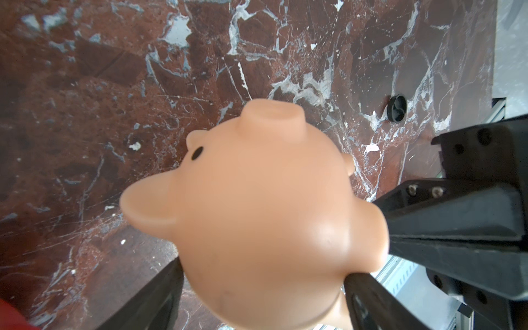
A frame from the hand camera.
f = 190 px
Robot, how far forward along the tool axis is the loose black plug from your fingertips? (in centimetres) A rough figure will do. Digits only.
19
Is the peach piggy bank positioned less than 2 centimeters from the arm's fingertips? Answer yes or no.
No
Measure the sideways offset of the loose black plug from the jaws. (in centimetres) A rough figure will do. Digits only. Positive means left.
-18
